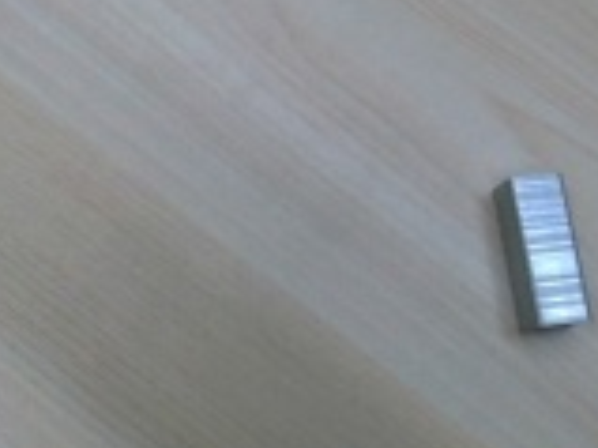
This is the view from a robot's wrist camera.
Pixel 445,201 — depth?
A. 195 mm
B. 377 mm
A. 195 mm
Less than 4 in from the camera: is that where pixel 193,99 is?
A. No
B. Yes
A. No
